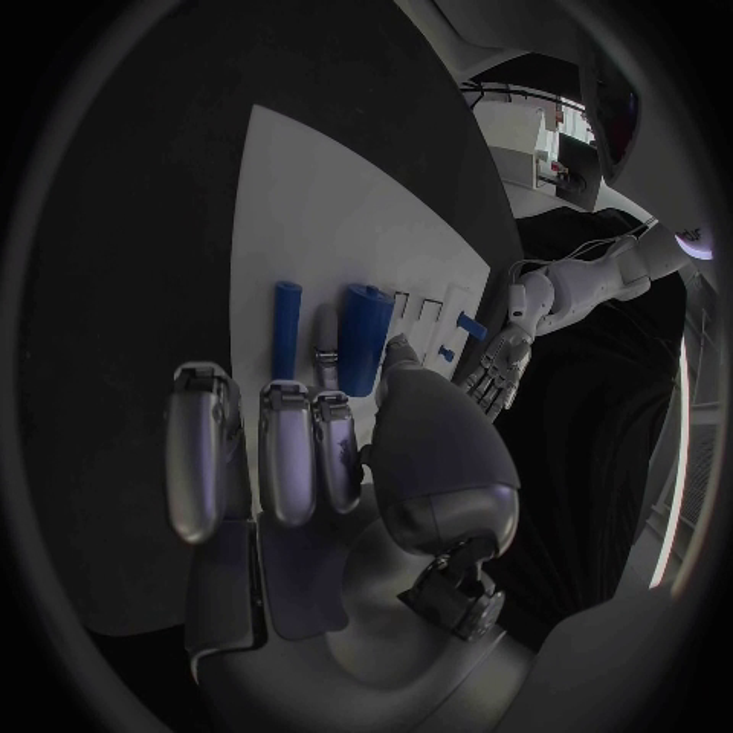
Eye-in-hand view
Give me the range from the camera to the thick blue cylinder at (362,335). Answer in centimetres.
12.7cm.

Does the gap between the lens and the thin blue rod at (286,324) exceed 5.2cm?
Yes.

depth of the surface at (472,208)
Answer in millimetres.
208mm.

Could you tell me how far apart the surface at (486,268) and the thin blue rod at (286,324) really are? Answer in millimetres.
350mm.

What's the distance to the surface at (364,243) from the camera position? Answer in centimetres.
12.8cm.

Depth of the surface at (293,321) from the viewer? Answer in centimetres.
10.2cm.

